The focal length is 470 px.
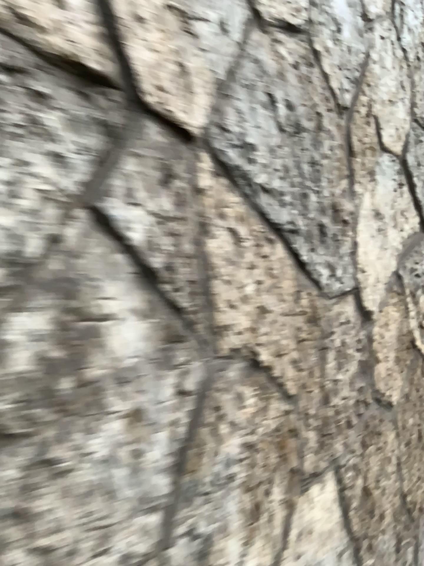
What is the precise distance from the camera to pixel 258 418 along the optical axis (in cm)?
83

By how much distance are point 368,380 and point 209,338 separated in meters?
0.61

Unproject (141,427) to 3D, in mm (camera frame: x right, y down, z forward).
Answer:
(-93, 200, 635)

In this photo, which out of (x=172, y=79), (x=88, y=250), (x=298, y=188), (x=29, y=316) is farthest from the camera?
(x=298, y=188)

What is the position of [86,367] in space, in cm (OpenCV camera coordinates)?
(-15, 11, 58)

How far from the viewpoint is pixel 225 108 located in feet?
2.60

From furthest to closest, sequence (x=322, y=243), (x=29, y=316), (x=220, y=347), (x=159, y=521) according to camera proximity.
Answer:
(x=322, y=243), (x=220, y=347), (x=159, y=521), (x=29, y=316)

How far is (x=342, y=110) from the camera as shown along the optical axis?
1.12 meters

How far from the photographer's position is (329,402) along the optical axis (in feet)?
3.35

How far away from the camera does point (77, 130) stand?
592 mm

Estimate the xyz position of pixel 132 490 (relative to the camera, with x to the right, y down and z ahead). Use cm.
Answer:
(-10, 28, 62)

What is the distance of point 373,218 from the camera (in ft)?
4.07

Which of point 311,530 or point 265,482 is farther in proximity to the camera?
point 311,530

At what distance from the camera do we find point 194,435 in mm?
707

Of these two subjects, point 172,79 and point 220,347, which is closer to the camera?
point 172,79

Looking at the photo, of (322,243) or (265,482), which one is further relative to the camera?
(322,243)

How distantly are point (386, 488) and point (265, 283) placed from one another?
30.2 inches

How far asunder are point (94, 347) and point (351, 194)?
0.78 m

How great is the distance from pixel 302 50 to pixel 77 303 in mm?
751

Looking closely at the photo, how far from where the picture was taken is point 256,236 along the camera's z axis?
0.85 m

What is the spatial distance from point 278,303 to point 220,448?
0.28 meters

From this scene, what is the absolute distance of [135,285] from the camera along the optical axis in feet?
2.11

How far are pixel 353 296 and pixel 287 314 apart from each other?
287 mm
